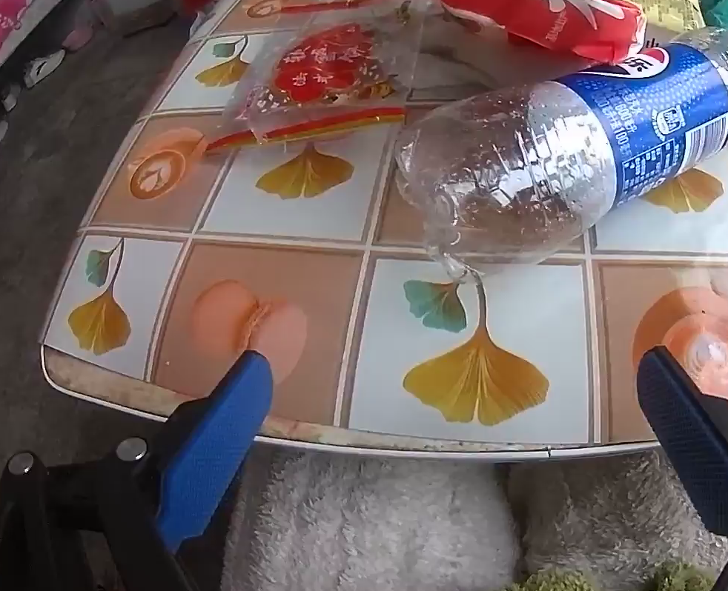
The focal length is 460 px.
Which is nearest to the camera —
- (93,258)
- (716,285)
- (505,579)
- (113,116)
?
(716,285)

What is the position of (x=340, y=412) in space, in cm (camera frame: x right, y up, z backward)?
(-1.0, -4.6, -17.8)

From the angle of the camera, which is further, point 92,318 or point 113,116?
point 113,116

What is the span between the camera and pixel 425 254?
20.2 cm

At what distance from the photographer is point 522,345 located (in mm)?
173

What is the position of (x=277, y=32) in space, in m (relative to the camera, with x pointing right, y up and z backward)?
(-0.079, 0.205, -0.321)

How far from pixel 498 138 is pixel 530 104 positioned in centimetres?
2.0

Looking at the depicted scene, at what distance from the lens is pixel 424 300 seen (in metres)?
0.192

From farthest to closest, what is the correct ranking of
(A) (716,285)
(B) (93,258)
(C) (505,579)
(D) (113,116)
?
1. (D) (113,116)
2. (B) (93,258)
3. (C) (505,579)
4. (A) (716,285)

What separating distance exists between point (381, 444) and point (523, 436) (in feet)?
0.174

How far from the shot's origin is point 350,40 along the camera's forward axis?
0.289 metres

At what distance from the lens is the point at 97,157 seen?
116.2 cm

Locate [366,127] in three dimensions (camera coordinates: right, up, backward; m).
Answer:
(0.000, 0.095, -0.247)

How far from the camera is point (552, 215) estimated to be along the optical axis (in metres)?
0.148

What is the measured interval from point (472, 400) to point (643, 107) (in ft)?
0.436

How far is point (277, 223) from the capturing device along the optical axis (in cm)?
22.8

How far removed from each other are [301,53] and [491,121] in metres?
0.207

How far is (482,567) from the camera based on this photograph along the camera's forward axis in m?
0.211

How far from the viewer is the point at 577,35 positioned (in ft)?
0.495

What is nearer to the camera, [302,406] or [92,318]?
[302,406]

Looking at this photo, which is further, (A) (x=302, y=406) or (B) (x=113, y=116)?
(B) (x=113, y=116)

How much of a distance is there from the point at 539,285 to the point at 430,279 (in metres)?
0.047

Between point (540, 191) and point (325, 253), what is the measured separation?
0.105 meters
